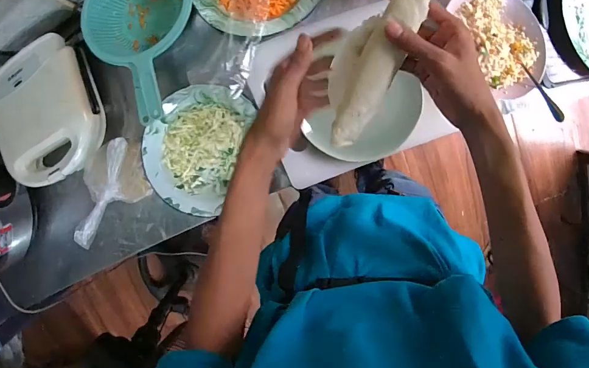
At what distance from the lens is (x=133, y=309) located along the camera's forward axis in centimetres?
155.2

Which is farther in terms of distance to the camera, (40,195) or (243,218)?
(40,195)

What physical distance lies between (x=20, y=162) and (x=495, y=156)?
0.705m

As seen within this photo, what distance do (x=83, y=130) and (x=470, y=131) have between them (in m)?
0.550

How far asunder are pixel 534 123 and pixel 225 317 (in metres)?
1.509

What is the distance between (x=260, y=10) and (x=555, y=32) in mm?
512

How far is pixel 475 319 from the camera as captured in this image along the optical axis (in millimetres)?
272

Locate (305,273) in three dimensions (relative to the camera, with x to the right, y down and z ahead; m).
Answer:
(0.014, 0.109, 0.444)

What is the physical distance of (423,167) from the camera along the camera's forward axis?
1409mm

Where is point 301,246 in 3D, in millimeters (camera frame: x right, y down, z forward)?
(9, 83, 493)

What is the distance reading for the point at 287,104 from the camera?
34.9cm

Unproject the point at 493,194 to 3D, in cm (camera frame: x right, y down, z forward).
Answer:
(19.7, 0.4, 33.3)

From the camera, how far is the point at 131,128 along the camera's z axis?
67.4cm

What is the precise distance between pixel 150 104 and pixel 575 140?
64.29 inches

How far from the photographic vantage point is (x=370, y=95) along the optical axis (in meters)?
0.337

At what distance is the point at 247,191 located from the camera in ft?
1.207

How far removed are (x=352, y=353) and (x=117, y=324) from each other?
5.693 ft

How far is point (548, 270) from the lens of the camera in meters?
0.306

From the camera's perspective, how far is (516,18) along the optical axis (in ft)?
1.695
